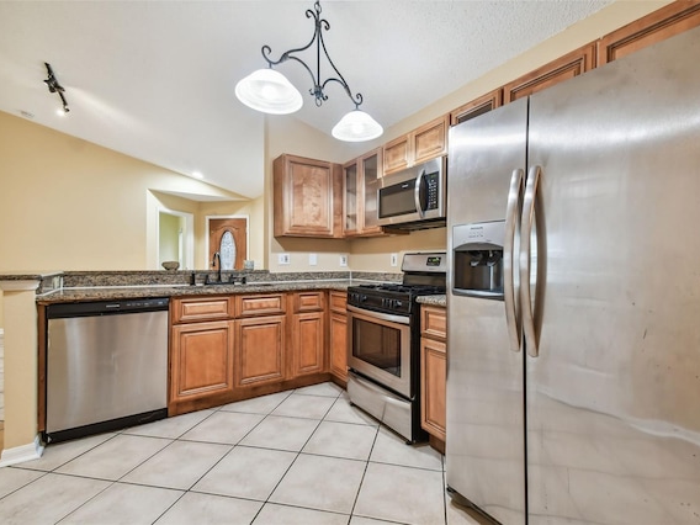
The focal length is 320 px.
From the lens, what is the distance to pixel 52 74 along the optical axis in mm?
3221

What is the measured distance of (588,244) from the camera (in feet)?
3.27

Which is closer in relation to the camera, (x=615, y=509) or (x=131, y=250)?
(x=615, y=509)

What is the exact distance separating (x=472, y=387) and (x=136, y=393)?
220 cm

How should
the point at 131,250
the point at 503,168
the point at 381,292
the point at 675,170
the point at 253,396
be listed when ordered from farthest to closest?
the point at 131,250 → the point at 253,396 → the point at 381,292 → the point at 503,168 → the point at 675,170

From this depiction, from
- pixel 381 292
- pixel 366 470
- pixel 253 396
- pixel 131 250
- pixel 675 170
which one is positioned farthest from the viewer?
pixel 131 250

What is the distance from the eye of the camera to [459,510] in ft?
4.79

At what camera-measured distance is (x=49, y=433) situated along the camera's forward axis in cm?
201

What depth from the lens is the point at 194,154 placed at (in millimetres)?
4776

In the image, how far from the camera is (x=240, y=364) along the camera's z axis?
2635mm

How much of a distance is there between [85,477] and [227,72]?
295cm

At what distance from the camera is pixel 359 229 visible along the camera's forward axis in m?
3.09

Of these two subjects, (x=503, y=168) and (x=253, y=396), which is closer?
(x=503, y=168)

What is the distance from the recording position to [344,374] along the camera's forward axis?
9.20ft

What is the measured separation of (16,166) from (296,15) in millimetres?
4833

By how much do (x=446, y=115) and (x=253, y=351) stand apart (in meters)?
2.34

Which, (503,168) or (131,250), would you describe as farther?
(131,250)

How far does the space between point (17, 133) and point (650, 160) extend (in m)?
6.65

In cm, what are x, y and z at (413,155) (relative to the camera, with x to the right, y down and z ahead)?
(50, -83, 250)

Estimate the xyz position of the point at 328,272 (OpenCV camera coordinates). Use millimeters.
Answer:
(-233, 117, 3609)

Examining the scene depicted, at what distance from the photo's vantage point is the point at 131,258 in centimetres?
531

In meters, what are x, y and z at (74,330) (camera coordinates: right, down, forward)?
(-1.71, 0.42, 2.06)

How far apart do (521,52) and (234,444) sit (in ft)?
10.1
